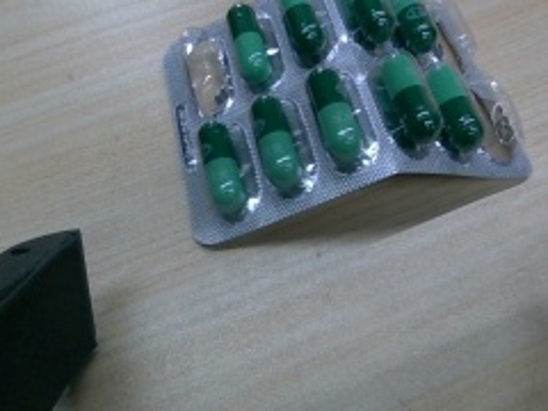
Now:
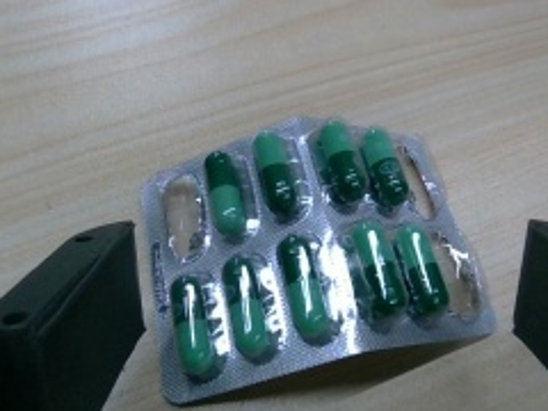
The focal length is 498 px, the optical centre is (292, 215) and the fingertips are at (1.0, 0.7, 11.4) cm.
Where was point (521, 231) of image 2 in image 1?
out of view
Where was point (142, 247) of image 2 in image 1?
[167, 111]
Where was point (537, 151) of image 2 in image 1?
out of view
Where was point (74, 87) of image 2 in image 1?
out of view
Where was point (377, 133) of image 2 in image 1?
out of view
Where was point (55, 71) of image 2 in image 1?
out of view
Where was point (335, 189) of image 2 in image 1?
[362, 30]
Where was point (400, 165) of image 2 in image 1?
[427, 14]
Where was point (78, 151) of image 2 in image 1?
[98, 29]
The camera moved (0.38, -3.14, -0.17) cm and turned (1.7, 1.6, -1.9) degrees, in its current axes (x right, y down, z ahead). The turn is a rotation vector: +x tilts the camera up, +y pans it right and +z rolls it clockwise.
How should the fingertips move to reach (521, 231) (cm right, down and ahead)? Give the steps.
Match in image 1: out of view, so can't triangulate
Estimated depth ≈ 13.2 cm
Right of the camera = (x - centre x) × depth / focal length = (521 - 292) × 13.2 / 498 = 6.1 cm
Down from the camera = (y - centre y) × depth / focal length = (231 - 215) × 13.2 / 498 = 0.4 cm
From the fingertips = (right, down, depth) - fingertips = (6.1, 0.4, 13.2) - (1.0, 0.7, 11.4) = (5.1, -0.3, 1.8) cm
If I closed now, would that point be between the fingertips? no
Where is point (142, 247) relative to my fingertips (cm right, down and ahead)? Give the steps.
Match in image 1: (167, 111)
Lens distortion: small
With the camera's turn undone = (167, 111) rotated by (-1.7, -1.6, 1.9) degrees = (156, 121)
Shift in y = 121 - 247 = -126 px
Pixels from centre = 121 - 215 = -94 px
Depth = (focal length × move down - pixels from centre × move ahead) / shift = (498 × (-3.14) - (-94) × (-0.17)) / (-126) = (-1563.72 - 15.98) / (-126) = -1579.7 / (-126) = 12.5 cm
Right of the camera = (x - centre x) × depth / focal length = (142 - 292) × 12.5 / 498 = -3.8 cm
Down from the camera = (y - centre y) × depth / focal length = (247 - 215) × 12.5 / 498 = 0.8 cm
From the fingertips = (right, down, depth) - fingertips = (-3.8, 0.8, 12.5) - (1.0, 0.7, 11.4) = (-4.8, 0.1, 1.1) cm
If I closed now, would that point be between the fingertips? maybe
